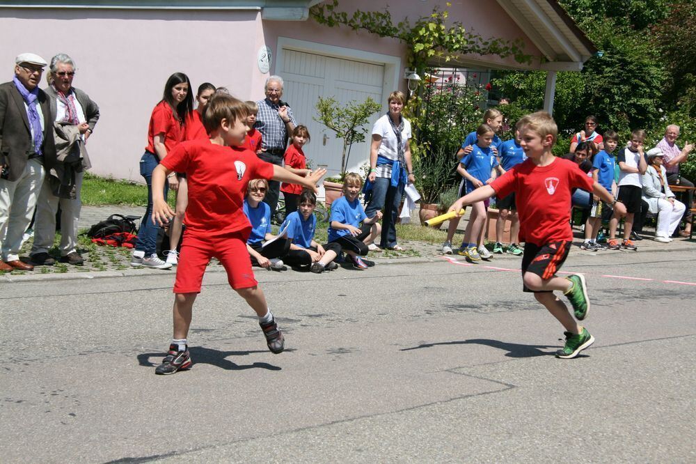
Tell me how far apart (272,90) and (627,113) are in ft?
59.1

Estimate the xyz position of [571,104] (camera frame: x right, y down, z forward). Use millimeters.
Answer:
(6890, -3933, 26672)

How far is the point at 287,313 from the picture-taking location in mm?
7531

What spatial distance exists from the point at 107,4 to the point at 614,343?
41.0ft

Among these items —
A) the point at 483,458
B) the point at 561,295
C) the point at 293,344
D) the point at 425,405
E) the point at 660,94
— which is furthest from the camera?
the point at 660,94

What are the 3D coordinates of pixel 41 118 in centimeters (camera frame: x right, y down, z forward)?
(-298, -110, 842)

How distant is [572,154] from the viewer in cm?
1318

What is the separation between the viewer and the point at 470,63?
63.4 feet

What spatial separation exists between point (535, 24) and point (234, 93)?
7459mm

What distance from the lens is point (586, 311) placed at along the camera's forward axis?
21.0 ft

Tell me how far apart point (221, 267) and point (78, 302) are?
7.87 feet

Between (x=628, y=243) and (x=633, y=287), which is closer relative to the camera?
(x=633, y=287)

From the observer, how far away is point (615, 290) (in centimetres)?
976

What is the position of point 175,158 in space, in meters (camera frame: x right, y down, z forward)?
(-1.11, -0.47, 5.57)

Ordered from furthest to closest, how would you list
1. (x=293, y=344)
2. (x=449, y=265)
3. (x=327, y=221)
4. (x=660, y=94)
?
(x=660, y=94), (x=327, y=221), (x=449, y=265), (x=293, y=344)

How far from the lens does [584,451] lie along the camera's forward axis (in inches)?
174

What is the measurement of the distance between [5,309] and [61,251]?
2136 mm

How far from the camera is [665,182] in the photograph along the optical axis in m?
15.4

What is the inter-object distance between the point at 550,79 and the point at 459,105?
2.38 m

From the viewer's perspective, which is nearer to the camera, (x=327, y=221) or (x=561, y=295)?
(x=561, y=295)

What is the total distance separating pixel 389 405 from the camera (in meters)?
5.00

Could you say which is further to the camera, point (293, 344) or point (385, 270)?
point (385, 270)

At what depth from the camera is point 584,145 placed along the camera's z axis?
12.9m
